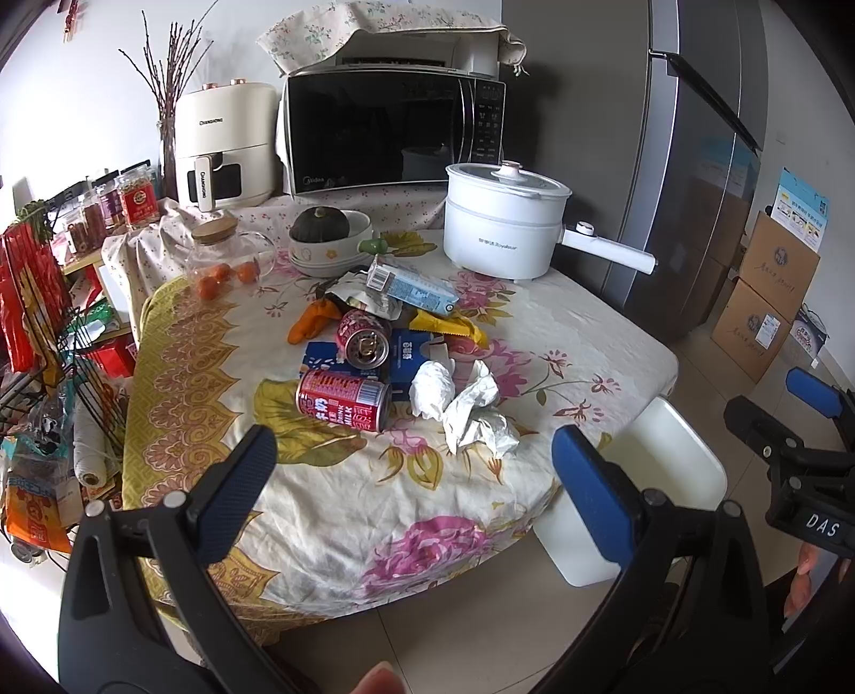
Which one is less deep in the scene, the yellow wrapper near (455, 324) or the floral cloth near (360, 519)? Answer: Closer: the floral cloth
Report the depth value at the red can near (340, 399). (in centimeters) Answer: It's 29.6 cm away.
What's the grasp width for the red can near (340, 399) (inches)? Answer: I'd say 1.9 in.
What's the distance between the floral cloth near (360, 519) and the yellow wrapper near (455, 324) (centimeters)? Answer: approx 25.9 cm
